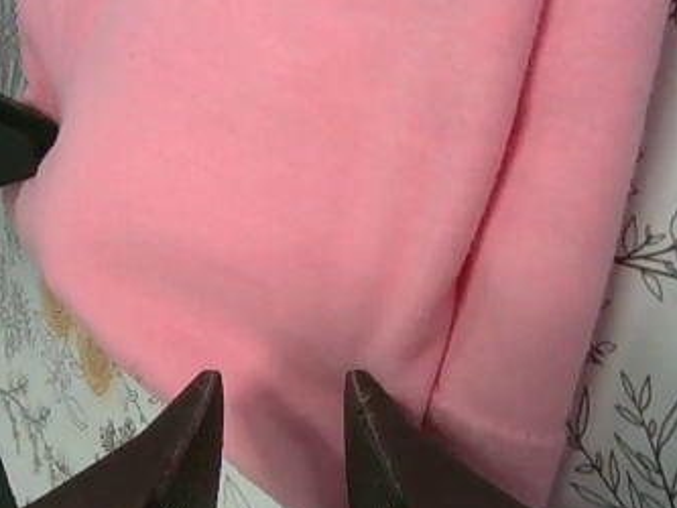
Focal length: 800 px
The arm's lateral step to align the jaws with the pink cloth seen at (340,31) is one centimetre to the right.
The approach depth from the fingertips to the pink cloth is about four centimetres.
